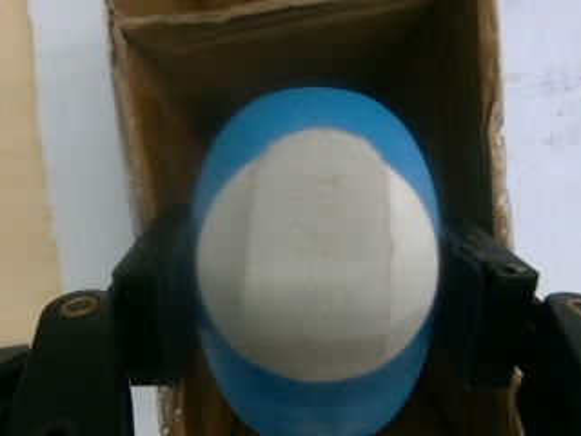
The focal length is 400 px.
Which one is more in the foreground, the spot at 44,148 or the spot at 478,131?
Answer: The spot at 478,131
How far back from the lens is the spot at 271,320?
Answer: 2.6 inches
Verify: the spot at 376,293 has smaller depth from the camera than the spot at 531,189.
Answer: Yes
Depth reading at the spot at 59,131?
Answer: 10.8 inches
